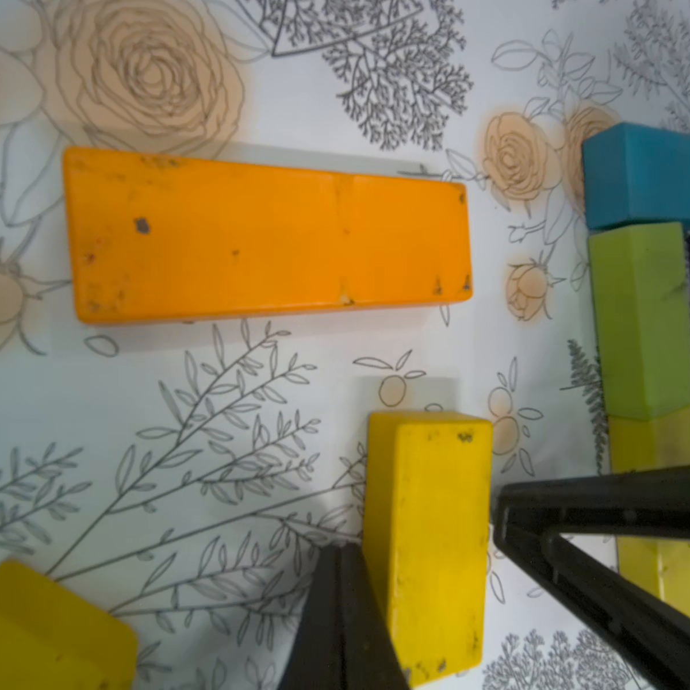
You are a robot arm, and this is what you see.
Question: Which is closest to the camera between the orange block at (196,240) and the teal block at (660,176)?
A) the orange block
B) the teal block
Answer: A) the orange block

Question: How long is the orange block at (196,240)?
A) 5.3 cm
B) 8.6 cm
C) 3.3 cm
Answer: B) 8.6 cm

